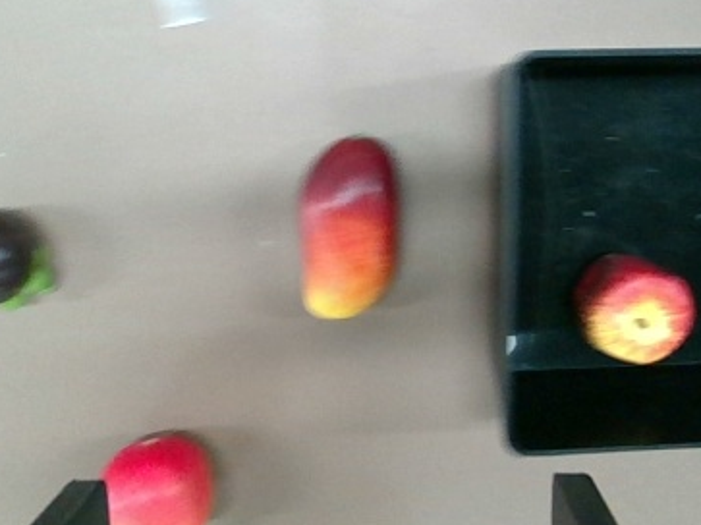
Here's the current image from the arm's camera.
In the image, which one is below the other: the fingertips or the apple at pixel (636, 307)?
the fingertips
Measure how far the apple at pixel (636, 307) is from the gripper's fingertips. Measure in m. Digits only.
0.353
